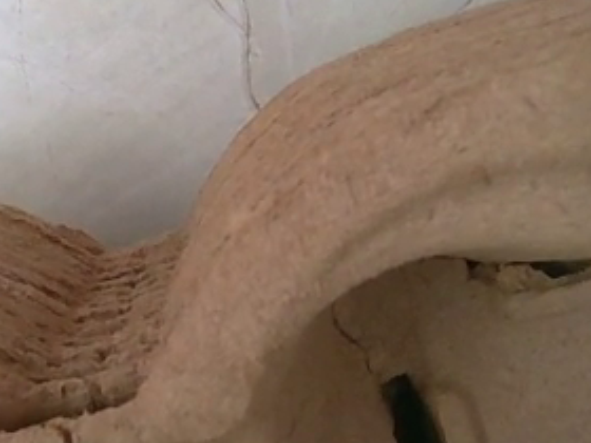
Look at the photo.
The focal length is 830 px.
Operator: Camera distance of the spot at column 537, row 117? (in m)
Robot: 0.066 meters
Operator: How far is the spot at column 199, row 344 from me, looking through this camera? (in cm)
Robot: 6.8 centimeters
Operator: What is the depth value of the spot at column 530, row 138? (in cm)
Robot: 6.6 centimeters
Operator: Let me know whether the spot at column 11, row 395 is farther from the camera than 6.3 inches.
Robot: nope
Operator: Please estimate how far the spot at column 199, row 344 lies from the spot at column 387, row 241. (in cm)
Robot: 1.8 centimeters
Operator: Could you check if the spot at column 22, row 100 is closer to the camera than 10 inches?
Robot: yep
